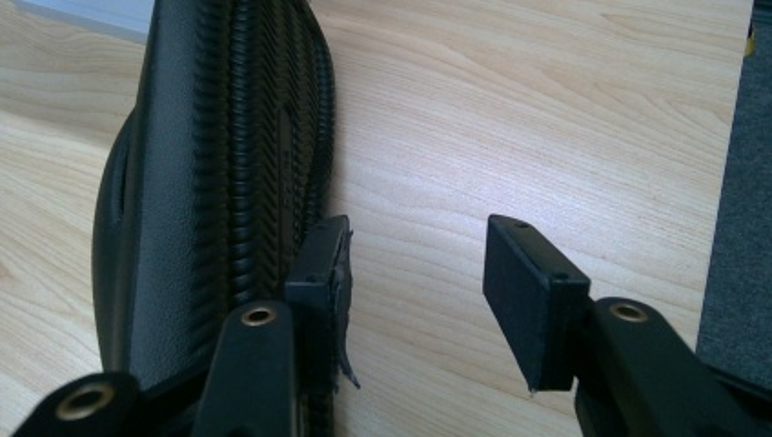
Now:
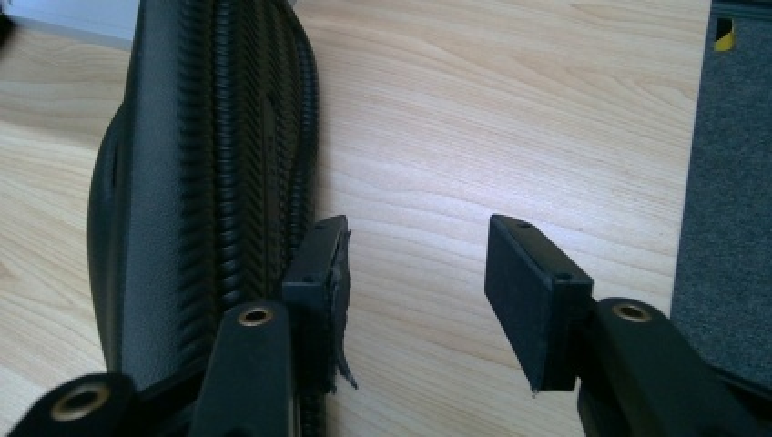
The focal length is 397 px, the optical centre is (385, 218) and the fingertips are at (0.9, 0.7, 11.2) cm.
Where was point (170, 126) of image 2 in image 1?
[184, 132]
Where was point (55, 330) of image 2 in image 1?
[55, 336]
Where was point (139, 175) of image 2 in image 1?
[151, 184]
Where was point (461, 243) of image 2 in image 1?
[477, 265]
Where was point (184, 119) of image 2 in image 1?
[199, 124]
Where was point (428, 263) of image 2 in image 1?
[440, 284]
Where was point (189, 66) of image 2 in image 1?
[205, 66]
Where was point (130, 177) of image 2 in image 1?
[141, 188]
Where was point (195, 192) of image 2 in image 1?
[210, 203]
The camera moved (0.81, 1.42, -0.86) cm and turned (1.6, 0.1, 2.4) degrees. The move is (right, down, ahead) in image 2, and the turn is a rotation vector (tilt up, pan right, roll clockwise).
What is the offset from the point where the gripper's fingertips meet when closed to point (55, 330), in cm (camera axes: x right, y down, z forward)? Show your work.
In image 1: (55, 336)
Lens distortion: small
Without the rotation = (55, 336) rotated by (-1.6, -0.1, -2.4) degrees = (56, 362)
Parallax in y = 362 - 330 = 32 px
Pixels from centre = 362 - 218 = 144 px
Depth = (focal length * move down - pixels from centre * move ahead) / parallax = (397 * 1.42 - 144 * (-0.86)) / 32 = (563.74 - (-123.84)) / 32 = 687.58 / 32 = 21.5 cm
Right of the camera ≈ -18.1 cm
Down from the camera ≈ 6.2 cm
Offset = (right, down, depth) - fingertips = (-18.1, 6.2, 21.5) - (0.9, 0.7, 11.2) = (-19.0, 5.5, 10.3) cm
Between the fingers? no
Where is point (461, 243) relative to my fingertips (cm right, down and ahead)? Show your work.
In image 1: (477, 265)
Lens distortion: small
Without the rotation = (477, 265) rotated by (-1.6, -0.1, -2.4) degrees = (479, 272)
Parallax in y = 272 - 243 = 29 px
Pixels from centre = 272 - 218 = 54 px
Depth = (focal length * move down - pixels from centre * move ahead) / parallax = (397 * 1.42 - 54 * (-0.86)) / 29 = (563.74 - (-46.44)) / 29 = 610.18 / 29 = 21.0 cm
Right of the camera = (x - centre x) * depth / focal length = (461 - 385) * 21.0 / 397 = 4.0 cm
Down from the camera = (y - centre y) * depth / focal length = (243 - 218) * 21.0 / 397 = 1.3 cm
Offset = (right, down, depth) - fingertips = (4.0, 1.3, 21.0) - (0.9, 0.7, 11.2) = (3.1, 0.6, 9.8) cm
Between the fingers? no
